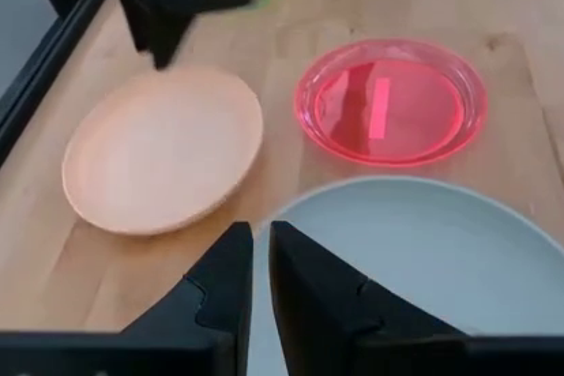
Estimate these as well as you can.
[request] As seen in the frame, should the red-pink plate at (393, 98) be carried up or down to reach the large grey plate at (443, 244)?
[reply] down
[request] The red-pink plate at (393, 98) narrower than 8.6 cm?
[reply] no
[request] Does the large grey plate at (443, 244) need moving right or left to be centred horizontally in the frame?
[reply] left
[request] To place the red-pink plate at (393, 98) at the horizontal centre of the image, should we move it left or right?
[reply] left
